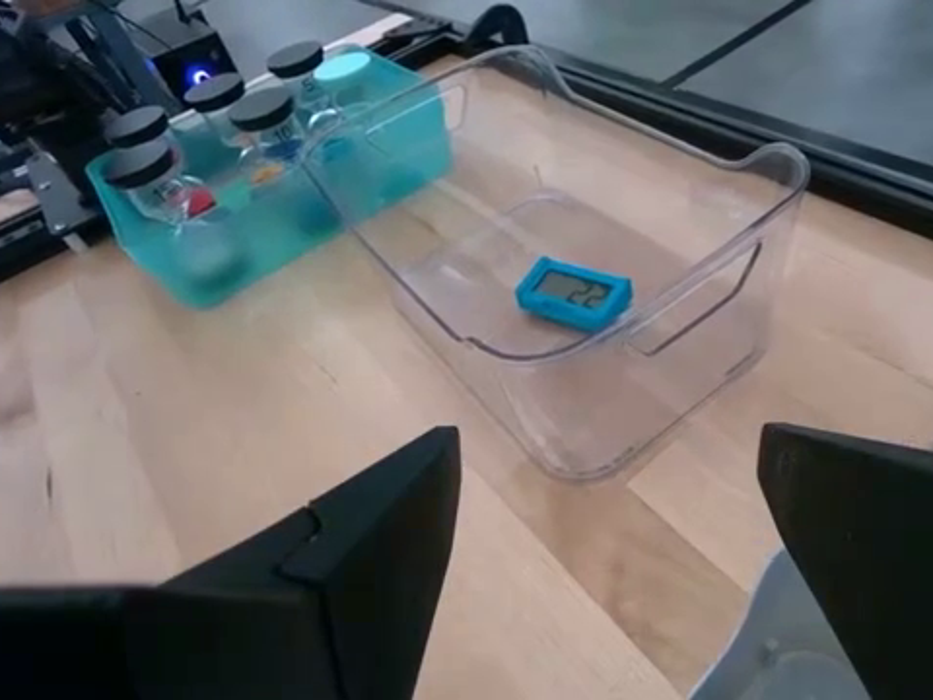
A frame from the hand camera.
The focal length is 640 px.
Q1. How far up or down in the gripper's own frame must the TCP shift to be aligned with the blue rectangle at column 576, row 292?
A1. 1.9 inches down.

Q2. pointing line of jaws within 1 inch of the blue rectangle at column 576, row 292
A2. No.

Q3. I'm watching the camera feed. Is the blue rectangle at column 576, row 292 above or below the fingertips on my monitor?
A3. Above.

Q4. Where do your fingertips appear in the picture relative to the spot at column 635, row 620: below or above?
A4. Above.

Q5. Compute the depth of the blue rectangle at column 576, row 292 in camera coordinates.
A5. 15.1 inches.

